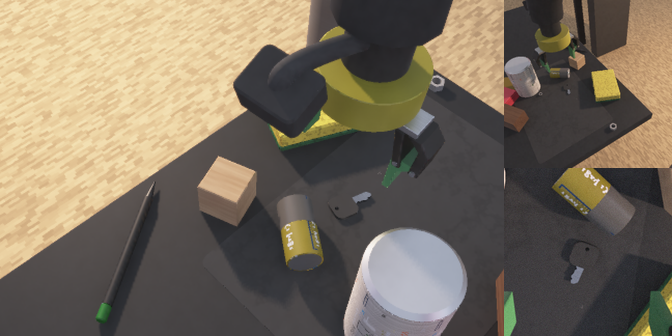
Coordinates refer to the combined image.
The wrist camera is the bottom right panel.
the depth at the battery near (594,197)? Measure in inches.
It's 8 in away.
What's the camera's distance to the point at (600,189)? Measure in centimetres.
I'd estimate 19 cm.
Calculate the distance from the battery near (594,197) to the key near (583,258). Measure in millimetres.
It comes to 70 mm.
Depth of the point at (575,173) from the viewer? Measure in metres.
Estimated at 0.19 m.
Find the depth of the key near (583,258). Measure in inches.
About 10 in from the camera.
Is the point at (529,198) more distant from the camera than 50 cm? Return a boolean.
False
